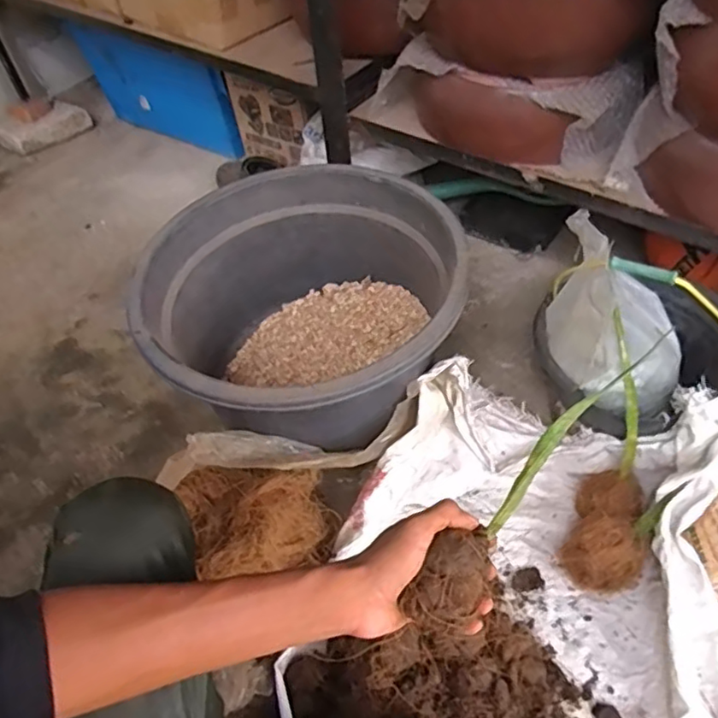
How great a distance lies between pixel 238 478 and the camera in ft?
2.78

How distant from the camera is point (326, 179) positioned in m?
1.03

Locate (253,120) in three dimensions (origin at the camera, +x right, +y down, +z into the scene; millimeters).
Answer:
(-249, -562, 1408)

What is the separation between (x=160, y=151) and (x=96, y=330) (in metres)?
0.60

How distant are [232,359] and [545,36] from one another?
28.47 inches

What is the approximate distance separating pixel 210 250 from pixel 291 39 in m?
0.43

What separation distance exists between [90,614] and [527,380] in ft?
2.75

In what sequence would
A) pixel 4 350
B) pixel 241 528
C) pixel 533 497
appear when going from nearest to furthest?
pixel 241 528
pixel 533 497
pixel 4 350

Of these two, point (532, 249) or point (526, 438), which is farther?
point (532, 249)

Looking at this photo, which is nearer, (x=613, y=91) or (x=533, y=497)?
(x=613, y=91)

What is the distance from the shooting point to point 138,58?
4.460 ft

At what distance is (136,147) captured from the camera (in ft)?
5.31

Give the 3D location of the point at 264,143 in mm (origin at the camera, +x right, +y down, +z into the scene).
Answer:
(-230, -525, 1451)

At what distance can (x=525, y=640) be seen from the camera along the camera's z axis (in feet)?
2.49

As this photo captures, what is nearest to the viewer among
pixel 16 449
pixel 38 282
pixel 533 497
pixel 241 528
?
pixel 241 528

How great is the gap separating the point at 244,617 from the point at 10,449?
2.814ft

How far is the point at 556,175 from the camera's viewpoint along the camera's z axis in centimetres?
87.4

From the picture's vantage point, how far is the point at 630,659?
75.8 cm

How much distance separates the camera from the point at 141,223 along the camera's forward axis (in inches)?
57.83

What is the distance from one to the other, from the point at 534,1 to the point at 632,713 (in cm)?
88.8

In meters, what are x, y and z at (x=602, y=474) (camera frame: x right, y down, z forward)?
(0.341, 0.162, 0.835)

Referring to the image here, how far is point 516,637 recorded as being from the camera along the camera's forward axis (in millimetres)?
754

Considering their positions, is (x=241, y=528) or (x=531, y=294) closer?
(x=241, y=528)
